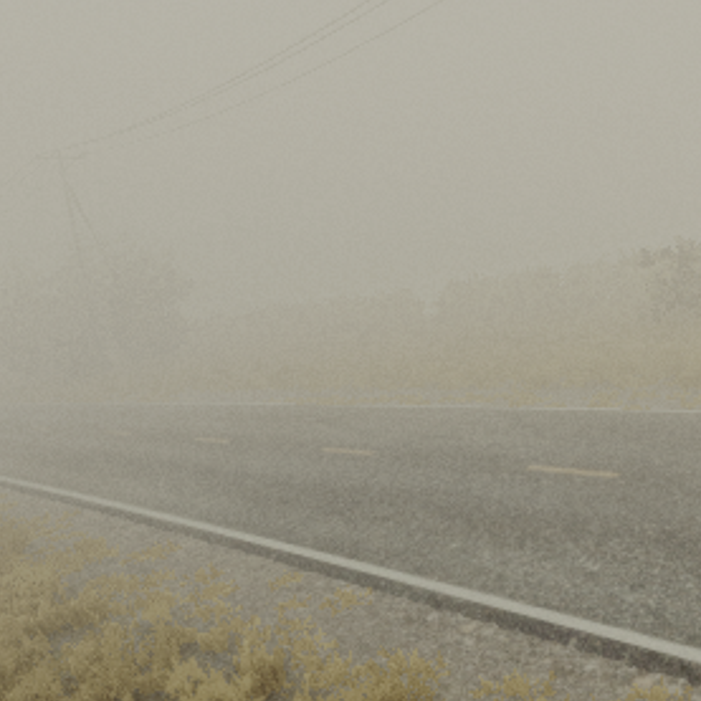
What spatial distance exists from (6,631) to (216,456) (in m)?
8.06

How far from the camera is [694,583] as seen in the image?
8144 mm

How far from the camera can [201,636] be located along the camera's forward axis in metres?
9.00

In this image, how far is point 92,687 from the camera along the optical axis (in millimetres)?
8226

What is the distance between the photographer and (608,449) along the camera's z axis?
12826 mm

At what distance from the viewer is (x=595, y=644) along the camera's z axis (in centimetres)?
756

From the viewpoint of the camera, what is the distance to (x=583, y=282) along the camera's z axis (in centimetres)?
3054

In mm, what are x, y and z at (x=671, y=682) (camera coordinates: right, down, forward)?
(2715, 2863, 6849)

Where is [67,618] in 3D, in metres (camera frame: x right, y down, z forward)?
(-3.94, 3.74, 10.56)

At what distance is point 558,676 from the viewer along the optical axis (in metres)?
7.27

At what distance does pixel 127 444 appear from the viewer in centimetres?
2116

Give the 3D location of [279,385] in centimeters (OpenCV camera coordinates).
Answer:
(-247, 134, 2694)

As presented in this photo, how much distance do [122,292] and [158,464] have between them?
1072 inches

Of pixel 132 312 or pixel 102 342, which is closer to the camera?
pixel 132 312

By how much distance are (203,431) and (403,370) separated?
6224 mm

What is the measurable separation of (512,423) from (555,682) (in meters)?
8.67

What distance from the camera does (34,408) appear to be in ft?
111

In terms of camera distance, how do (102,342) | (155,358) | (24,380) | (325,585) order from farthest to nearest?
(102,342) > (24,380) > (155,358) > (325,585)

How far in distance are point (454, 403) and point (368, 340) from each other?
13225mm

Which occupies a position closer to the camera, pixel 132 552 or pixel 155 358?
pixel 132 552

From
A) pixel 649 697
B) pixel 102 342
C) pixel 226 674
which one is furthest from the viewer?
pixel 102 342

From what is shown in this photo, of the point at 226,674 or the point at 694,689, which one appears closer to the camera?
the point at 694,689
